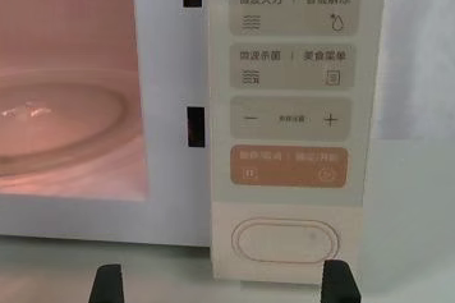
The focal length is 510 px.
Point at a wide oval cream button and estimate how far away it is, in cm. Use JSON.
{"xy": [266, 240], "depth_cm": 27.6}
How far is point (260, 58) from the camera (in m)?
0.238
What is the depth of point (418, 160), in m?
0.449
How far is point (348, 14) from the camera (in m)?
0.225
